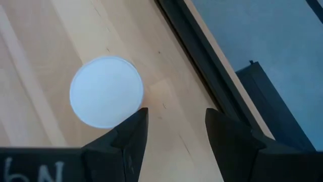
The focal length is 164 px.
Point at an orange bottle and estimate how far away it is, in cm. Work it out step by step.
Pixel: (106, 91)
Edges: (74, 113), (136, 69)
Apparent size = √((136 − 74)² + (113 − 69)²) = 76 px
Real size ≈ 4.6 cm
Depth = focal length × real size ÷ apparent size = 164 × 4.6 ÷ 76 = 9.9 cm
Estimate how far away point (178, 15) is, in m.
0.166
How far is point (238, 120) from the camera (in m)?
0.152
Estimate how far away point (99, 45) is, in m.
0.173
